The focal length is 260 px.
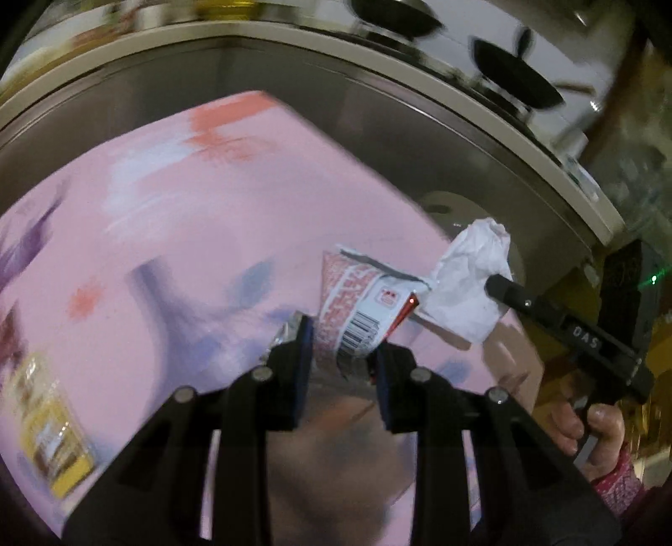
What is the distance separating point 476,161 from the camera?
467 mm

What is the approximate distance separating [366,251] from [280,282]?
8.3 cm

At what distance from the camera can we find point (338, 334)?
112 millimetres

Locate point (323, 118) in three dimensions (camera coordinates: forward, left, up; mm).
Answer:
(551, 41, 357)

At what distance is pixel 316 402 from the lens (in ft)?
0.493

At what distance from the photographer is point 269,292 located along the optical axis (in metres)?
0.181

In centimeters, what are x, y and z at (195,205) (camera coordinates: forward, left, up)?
(19.9, 12.7, 5.5)

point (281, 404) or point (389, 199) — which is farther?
point (389, 199)

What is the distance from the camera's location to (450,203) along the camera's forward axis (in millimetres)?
432

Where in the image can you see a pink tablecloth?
(201, 234)

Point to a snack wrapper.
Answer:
(357, 311)

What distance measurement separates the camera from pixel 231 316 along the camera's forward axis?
0.531 feet

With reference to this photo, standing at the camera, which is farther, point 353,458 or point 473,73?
point 473,73

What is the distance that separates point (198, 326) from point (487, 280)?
0.215 meters

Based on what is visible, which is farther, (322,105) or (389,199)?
(322,105)

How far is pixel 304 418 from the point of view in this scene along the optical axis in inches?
5.62

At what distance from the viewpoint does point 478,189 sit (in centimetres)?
50.3

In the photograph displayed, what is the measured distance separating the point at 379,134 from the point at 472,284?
46.4cm

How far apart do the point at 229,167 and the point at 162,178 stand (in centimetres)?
7.3
